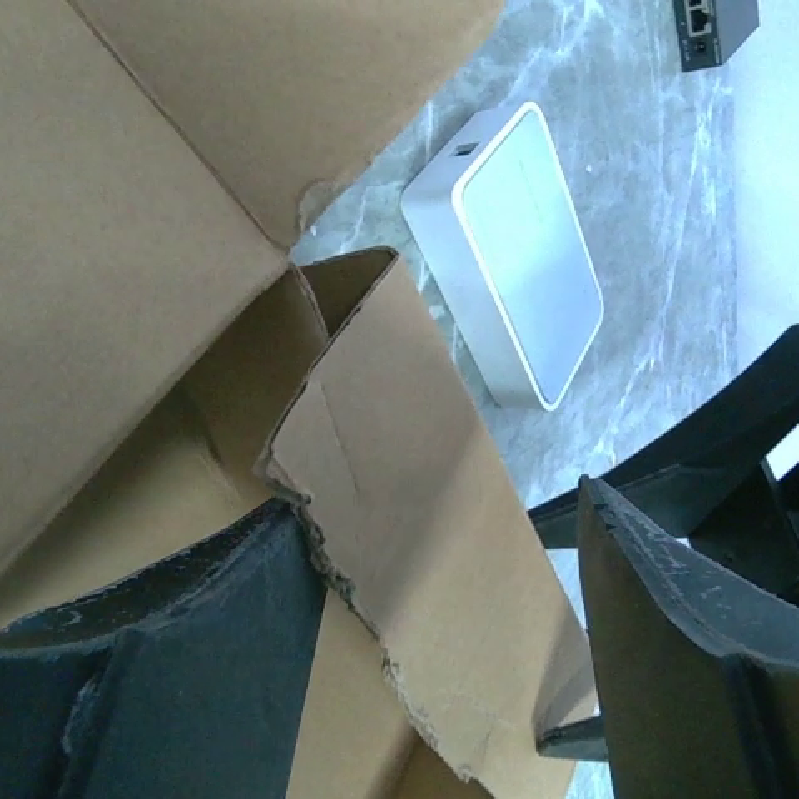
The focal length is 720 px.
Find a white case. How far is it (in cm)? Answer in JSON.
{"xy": [488, 207], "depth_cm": 24.1}
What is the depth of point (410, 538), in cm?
14.7
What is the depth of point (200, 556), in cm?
9.7
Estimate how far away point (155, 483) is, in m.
0.161
